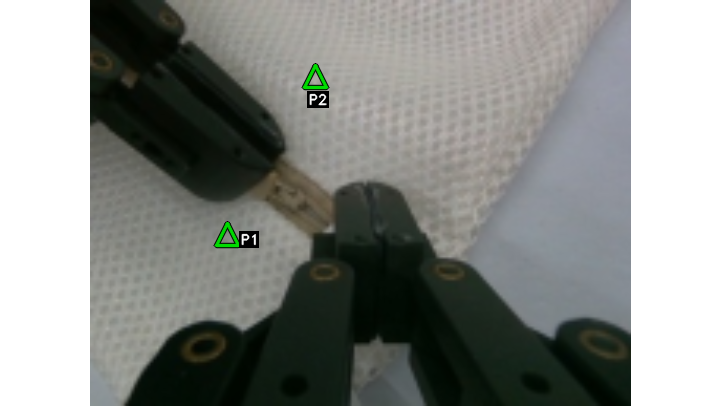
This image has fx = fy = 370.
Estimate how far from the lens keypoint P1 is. About 10.1 centimetres.
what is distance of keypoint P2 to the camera About 10.9 centimetres.
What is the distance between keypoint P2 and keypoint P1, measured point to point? About 5.3 centimetres.
